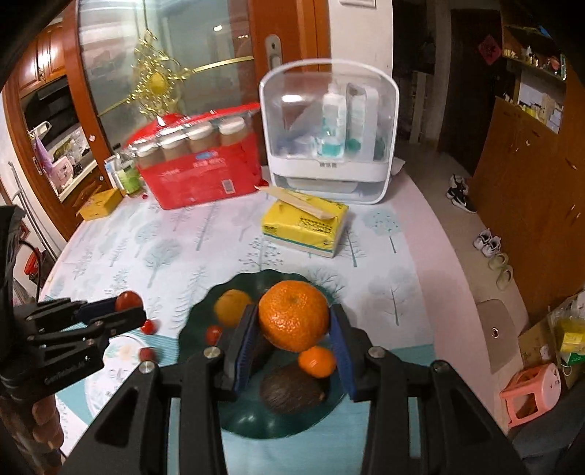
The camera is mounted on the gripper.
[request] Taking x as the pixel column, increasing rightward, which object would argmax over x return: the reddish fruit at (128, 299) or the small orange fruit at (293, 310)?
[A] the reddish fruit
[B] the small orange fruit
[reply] [B]
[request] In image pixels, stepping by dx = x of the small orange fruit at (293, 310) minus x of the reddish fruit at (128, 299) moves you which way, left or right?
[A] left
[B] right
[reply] [B]
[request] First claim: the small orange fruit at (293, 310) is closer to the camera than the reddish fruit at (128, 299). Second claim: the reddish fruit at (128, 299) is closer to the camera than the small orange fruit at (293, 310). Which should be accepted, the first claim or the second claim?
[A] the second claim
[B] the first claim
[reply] [B]
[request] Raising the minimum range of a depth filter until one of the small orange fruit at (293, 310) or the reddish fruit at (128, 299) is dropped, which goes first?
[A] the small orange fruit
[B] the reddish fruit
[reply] [A]
